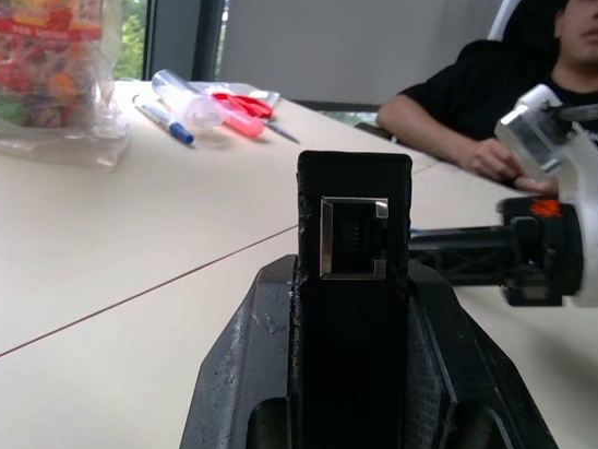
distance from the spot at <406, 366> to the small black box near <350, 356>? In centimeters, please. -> 1.0 centimeters
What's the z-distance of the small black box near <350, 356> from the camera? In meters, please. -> 0.076 meters
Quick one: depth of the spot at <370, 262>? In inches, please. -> 3.1 inches
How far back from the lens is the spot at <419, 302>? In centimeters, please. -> 7.5 centimeters
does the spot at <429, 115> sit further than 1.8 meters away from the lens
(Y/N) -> N
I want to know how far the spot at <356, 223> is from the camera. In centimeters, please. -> 7.9 centimeters
